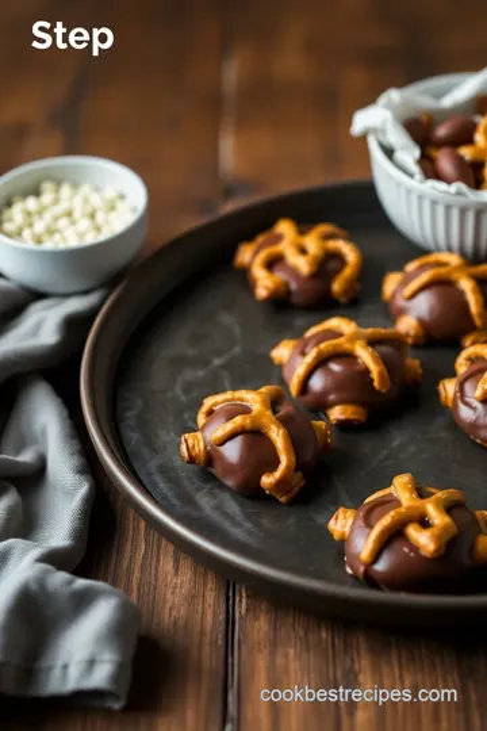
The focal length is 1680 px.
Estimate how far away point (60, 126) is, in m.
0.682
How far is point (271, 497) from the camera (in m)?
0.500
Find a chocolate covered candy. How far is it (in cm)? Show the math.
Location: (256, 443)
Opposite edges: (183, 435), (319, 455)
Span in the image = √((319 - 183)² + (455 - 435)²) = 137 px
True span ≈ 4.1 cm
Distance from the camera = focal length × true span / span in the image = 1680 × 4.1 / 137 = 50.3 cm
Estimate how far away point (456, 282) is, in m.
0.548
